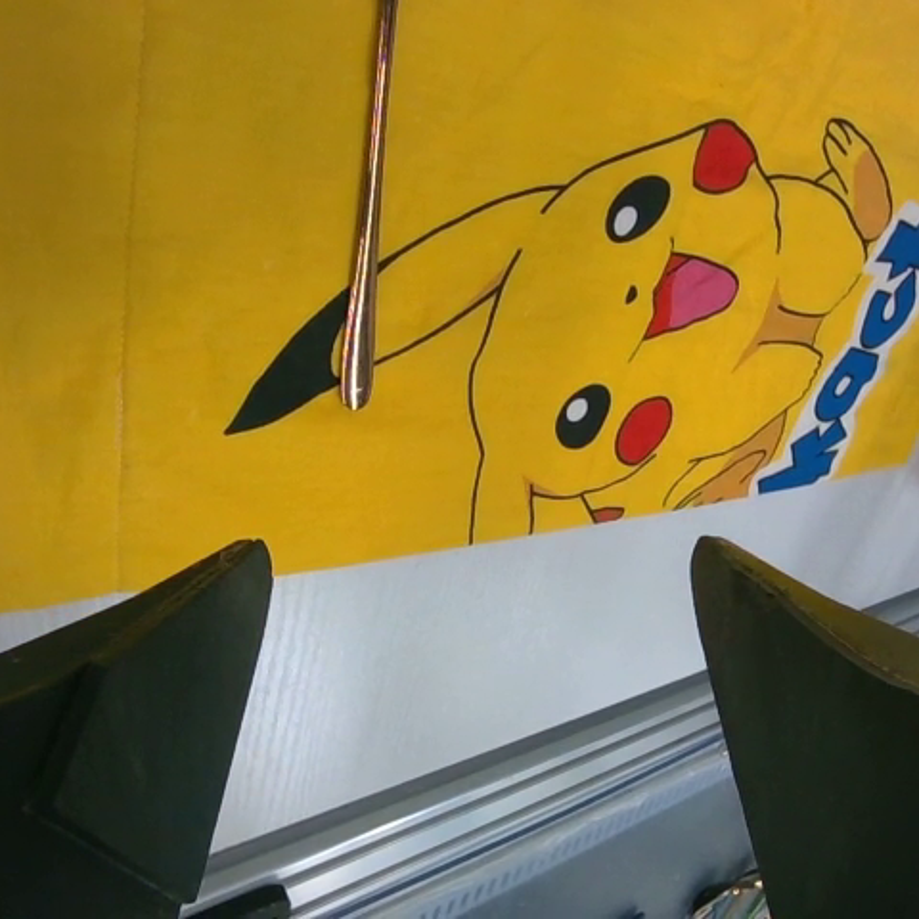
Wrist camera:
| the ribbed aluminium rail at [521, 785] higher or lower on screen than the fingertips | lower |
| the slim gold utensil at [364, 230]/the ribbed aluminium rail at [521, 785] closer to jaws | slim gold utensil |
